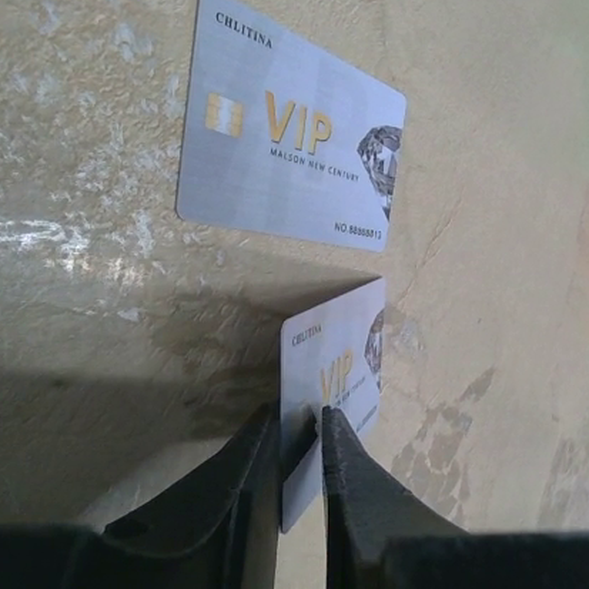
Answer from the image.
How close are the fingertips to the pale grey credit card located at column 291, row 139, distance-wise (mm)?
77
